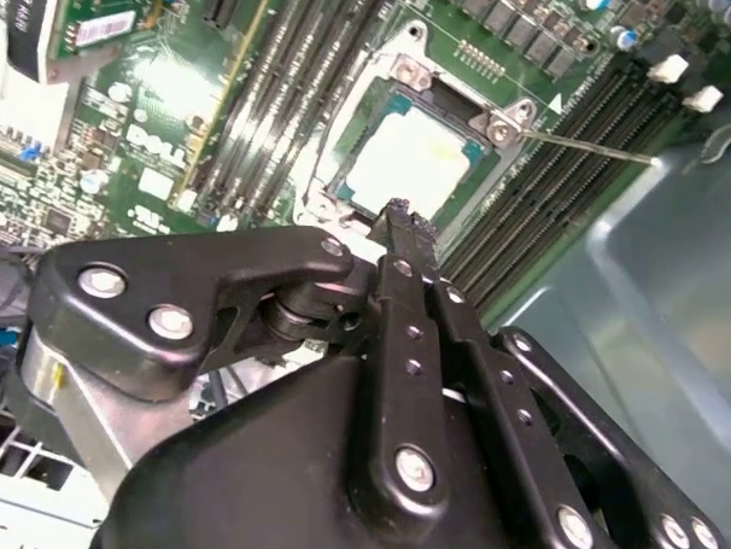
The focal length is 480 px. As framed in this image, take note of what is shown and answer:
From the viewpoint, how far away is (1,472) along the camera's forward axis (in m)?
0.225

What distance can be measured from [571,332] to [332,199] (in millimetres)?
122

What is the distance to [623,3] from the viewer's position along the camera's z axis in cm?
17.7

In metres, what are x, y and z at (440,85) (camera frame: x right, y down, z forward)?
(0.030, -0.077, 0.193)

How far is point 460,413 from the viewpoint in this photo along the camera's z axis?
0.090 metres

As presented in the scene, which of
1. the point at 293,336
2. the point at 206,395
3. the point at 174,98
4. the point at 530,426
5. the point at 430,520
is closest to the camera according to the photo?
the point at 430,520

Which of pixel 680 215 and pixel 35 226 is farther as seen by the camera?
pixel 35 226

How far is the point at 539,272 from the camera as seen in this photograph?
0.795 ft

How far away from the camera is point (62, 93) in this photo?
18.9 cm

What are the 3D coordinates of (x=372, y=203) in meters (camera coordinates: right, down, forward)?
(0.003, -0.032, 0.216)

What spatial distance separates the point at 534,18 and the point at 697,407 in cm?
14.7

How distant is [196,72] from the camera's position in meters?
0.193

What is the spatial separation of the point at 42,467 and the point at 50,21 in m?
0.213

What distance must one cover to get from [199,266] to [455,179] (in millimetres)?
149

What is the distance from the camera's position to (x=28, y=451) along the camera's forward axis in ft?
0.774

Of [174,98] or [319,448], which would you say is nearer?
[319,448]

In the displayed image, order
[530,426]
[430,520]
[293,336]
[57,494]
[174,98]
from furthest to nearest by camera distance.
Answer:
1. [57,494]
2. [174,98]
3. [293,336]
4. [530,426]
5. [430,520]

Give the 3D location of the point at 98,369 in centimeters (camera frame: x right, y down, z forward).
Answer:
(-3.7, 1.3, 6.6)

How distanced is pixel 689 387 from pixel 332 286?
126 millimetres

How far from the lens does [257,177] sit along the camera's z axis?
0.703ft

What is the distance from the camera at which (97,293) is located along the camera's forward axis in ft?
0.218

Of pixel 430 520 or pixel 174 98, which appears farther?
pixel 174 98

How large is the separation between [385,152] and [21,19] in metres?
0.128
